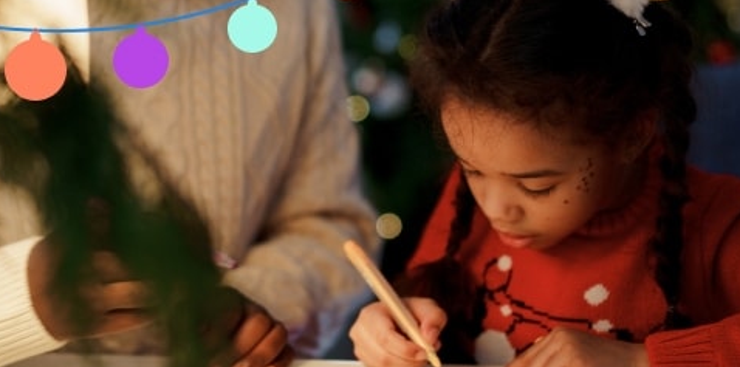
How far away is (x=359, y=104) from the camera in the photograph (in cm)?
275

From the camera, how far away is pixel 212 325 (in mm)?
460

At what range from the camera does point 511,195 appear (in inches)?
42.9

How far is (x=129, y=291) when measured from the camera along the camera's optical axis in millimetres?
449

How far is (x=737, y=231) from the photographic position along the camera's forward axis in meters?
1.19

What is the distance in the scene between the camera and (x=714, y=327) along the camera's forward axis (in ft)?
3.43

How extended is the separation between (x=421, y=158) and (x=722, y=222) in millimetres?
1554

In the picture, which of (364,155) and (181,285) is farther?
(364,155)

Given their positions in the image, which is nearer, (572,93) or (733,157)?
(572,93)

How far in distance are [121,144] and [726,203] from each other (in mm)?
875

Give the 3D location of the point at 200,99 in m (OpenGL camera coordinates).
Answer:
(-0.20, 0.10, -1.44)

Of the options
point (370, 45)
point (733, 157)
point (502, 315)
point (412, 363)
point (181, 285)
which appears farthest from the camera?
point (370, 45)

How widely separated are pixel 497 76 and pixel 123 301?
0.70m

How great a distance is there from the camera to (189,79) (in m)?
1.43

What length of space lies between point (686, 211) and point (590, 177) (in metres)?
0.17

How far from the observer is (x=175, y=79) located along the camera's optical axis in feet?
4.68

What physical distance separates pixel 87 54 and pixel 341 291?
1.00m

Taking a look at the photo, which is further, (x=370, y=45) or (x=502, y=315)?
(x=370, y=45)

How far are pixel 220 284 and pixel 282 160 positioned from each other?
1.09 metres

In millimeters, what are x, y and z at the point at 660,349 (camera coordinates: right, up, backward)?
(239, -137, -1019)

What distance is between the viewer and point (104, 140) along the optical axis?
0.45m

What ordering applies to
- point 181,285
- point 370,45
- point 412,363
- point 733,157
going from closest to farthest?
point 181,285
point 412,363
point 733,157
point 370,45

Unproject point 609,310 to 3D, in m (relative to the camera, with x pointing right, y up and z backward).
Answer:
(0.24, -0.13, -1.22)
